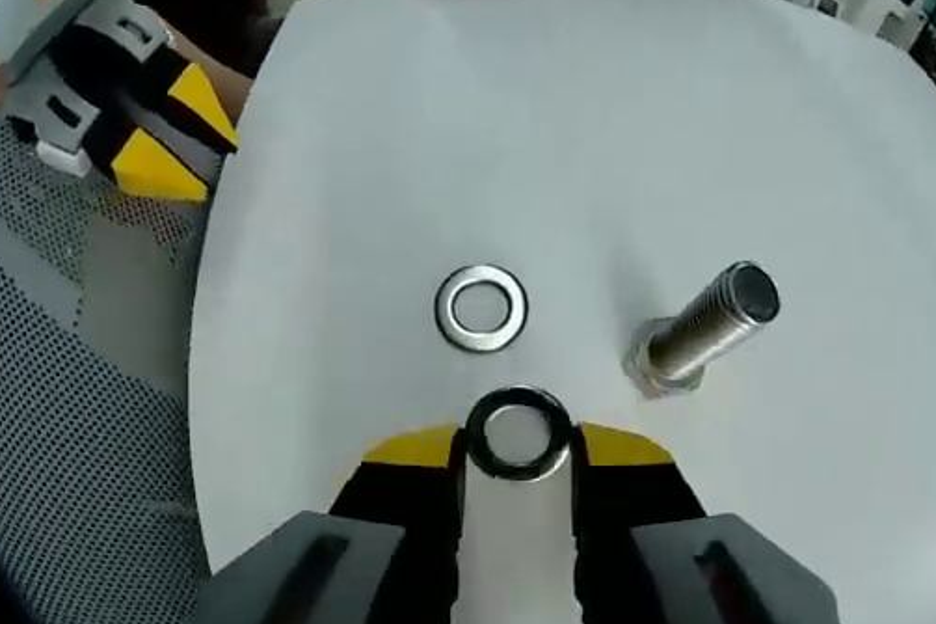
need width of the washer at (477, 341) 3.6 cm.
